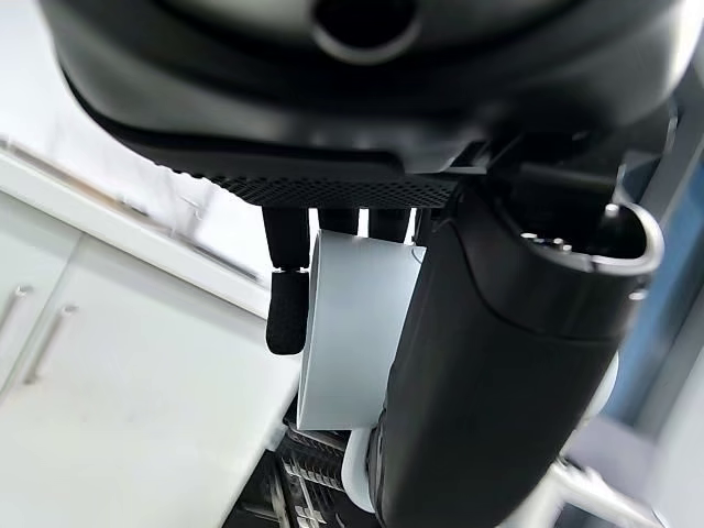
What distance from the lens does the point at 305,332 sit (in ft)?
0.459

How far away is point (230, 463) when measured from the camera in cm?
67.6

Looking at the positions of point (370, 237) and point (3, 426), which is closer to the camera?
point (370, 237)

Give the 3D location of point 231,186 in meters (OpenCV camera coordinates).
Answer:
(-0.034, -0.023, 0.085)

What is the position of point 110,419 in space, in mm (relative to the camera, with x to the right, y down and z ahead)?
(-447, 250, 582)

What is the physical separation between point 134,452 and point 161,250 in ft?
1.233

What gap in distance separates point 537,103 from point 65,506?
2.908ft

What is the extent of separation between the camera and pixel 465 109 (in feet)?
0.163

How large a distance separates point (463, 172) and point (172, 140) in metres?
0.055

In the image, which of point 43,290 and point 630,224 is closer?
point 630,224

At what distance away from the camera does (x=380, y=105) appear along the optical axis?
5.0 centimetres

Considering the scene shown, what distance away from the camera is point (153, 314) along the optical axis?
0.575 meters

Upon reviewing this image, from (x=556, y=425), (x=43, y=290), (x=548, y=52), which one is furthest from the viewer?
(x=43, y=290)

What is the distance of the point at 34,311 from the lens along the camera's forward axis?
1.681 ft

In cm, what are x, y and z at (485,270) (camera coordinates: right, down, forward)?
(2.3, -0.1, 6.6)

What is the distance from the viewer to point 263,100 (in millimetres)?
52

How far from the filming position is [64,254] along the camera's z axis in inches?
20.28

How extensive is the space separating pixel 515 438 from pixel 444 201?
0.064 metres

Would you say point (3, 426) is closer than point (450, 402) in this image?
No

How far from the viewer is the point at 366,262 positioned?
0.420 feet

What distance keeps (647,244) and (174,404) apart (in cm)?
73.0

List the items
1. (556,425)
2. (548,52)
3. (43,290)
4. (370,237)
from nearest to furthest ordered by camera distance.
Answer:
(548,52), (556,425), (370,237), (43,290)

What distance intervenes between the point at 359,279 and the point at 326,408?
49mm
